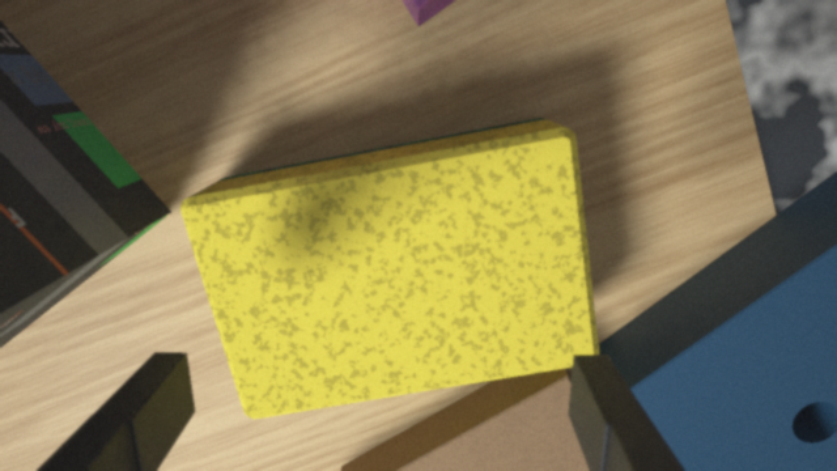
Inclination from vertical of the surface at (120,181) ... 0°
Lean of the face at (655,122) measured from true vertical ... 90°
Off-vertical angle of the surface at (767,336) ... 90°
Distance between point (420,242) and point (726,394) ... 9 centimeters
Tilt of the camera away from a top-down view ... 16°
